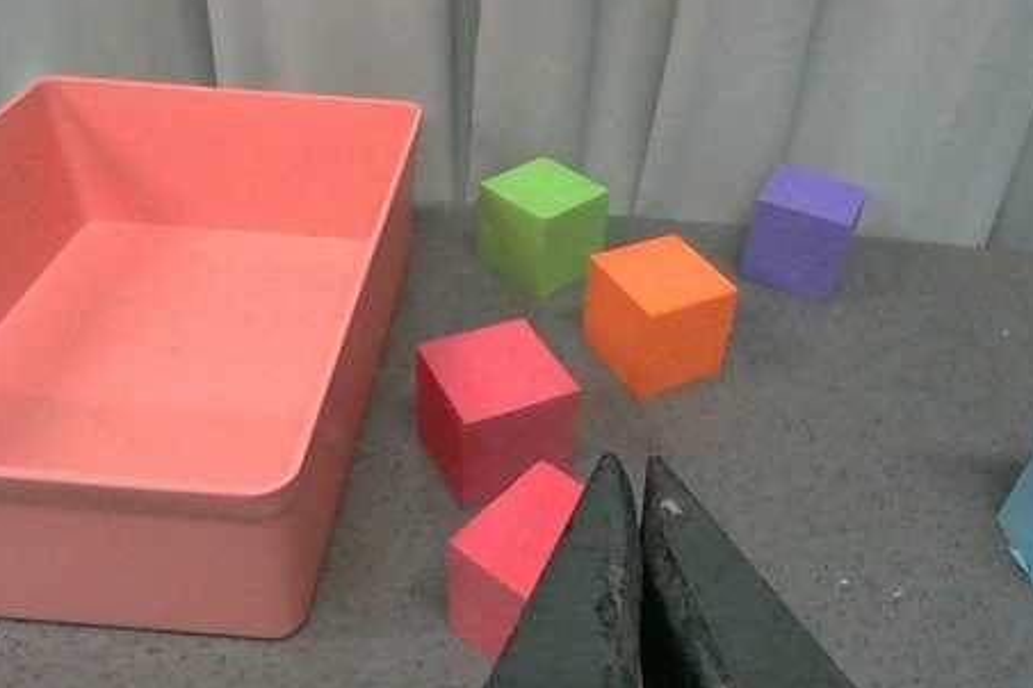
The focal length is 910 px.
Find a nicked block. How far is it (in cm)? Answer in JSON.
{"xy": [543, 217], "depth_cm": 55.4}
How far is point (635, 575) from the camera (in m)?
0.079
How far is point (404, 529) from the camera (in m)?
0.425
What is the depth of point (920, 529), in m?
0.446
